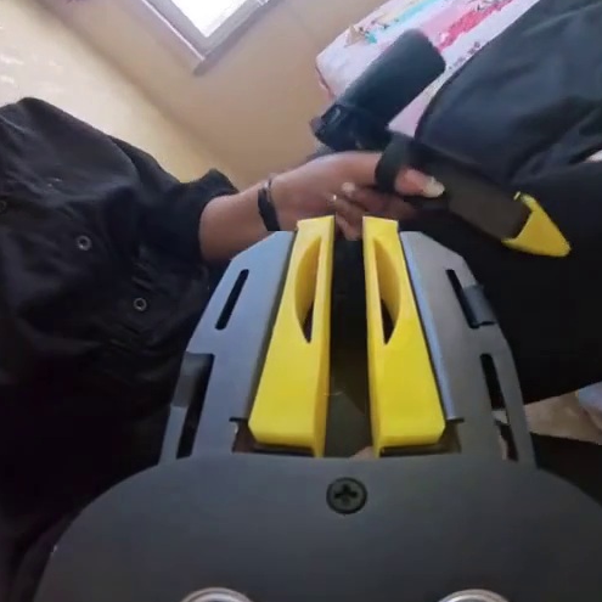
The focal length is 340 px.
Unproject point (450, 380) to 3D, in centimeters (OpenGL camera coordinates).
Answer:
(3.1, -1.8, -6.9)

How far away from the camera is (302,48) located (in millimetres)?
1363

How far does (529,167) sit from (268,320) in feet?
1.103

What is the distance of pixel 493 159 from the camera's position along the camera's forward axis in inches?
12.50

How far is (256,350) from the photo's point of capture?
0.079 meters

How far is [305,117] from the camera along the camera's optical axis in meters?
1.629

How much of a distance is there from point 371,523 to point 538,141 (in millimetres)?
383

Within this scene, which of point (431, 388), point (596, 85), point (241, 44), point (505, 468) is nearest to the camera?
point (505, 468)

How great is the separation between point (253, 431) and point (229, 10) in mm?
1952

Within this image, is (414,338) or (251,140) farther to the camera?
(251,140)

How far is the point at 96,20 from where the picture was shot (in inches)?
42.32

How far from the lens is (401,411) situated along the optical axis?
0.066 meters

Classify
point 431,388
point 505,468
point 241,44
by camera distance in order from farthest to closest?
1. point 241,44
2. point 431,388
3. point 505,468

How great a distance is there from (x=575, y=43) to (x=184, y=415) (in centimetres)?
55.4

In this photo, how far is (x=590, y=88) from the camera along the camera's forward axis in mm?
240

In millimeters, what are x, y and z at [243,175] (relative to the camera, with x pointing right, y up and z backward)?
(-340, 700, -1844)

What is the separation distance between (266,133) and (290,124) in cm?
13.4

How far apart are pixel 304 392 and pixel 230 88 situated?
1812 millimetres

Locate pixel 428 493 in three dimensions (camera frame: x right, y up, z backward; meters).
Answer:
(0.019, -0.032, -0.048)

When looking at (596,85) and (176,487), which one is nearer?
(176,487)

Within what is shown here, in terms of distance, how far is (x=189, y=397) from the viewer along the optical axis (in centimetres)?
7.3

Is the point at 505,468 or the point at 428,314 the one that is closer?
the point at 505,468

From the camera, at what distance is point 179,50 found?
1299mm
